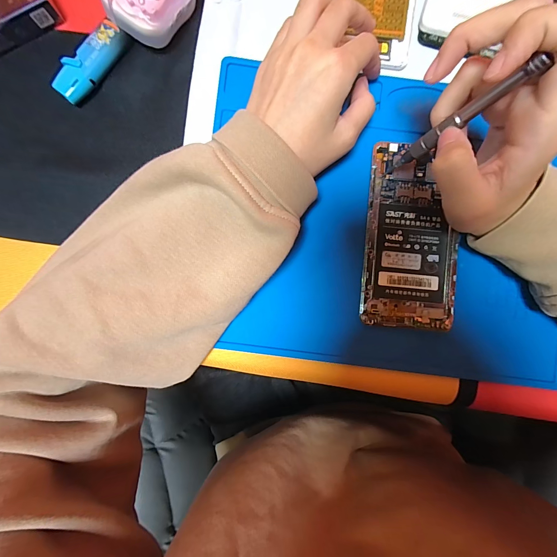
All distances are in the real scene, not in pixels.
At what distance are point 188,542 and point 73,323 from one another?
0.16 metres

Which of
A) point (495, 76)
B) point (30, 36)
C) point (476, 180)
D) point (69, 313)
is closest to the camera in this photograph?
point (495, 76)

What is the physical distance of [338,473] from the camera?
1.012 feet

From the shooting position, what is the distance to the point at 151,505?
16.29 inches

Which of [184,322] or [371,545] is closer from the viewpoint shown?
[184,322]

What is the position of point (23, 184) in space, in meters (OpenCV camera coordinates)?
(-0.206, -0.076, 0.234)

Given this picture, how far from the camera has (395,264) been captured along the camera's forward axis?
22.3 centimetres

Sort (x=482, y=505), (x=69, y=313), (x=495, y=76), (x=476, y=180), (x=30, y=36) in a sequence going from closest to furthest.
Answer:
(x=495, y=76) → (x=476, y=180) → (x=69, y=313) → (x=30, y=36) → (x=482, y=505)

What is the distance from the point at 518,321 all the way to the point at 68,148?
383mm

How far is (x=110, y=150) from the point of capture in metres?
0.23

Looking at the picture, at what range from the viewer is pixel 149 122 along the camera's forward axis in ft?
0.76

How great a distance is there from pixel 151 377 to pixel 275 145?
6.85 inches

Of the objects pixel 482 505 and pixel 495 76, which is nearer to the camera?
pixel 495 76

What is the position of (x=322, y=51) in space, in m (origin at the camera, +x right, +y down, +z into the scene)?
(0.025, -0.130, 0.166)

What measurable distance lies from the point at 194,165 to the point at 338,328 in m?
0.15

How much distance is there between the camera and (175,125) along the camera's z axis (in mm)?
231

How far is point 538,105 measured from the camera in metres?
0.13

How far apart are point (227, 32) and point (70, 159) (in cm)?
16.1

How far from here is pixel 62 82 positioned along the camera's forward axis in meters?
0.22

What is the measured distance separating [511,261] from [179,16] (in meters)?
0.30

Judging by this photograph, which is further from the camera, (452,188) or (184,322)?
(184,322)

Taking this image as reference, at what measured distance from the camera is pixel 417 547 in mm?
228

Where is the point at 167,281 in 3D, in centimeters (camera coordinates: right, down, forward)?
(-7.0, 0.2, 18.4)
